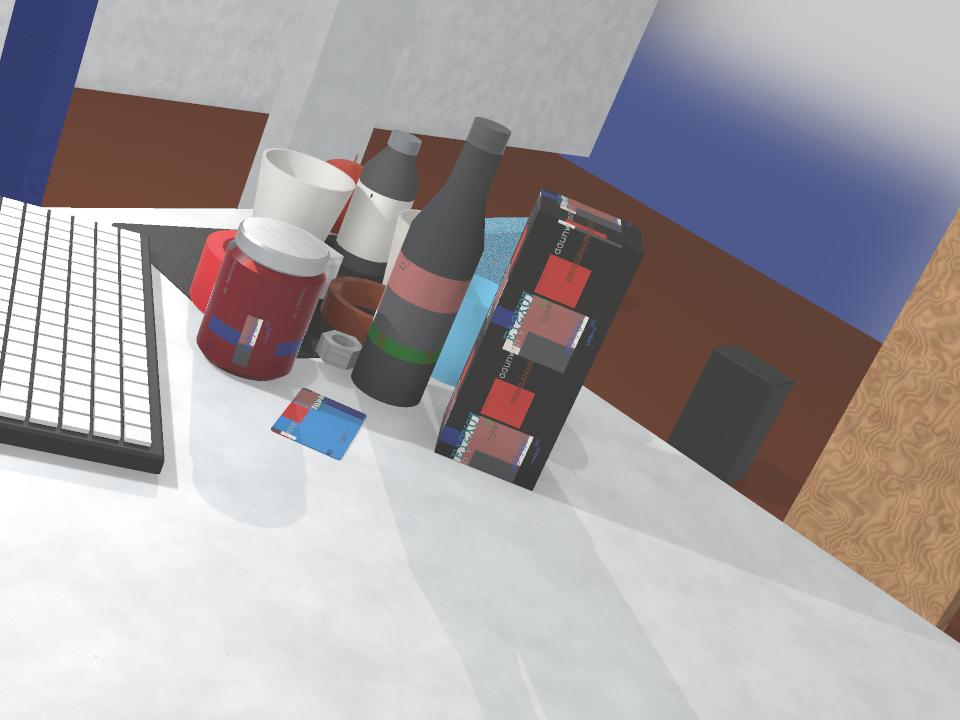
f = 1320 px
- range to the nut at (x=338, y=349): 106cm
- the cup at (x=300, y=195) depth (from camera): 118cm
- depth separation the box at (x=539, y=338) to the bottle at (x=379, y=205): 29cm
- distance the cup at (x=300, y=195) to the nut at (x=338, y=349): 19cm
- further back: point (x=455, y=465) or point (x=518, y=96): point (x=518, y=96)
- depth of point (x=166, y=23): 440cm
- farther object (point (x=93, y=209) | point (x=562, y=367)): point (x=93, y=209)
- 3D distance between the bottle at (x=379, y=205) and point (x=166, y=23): 344cm
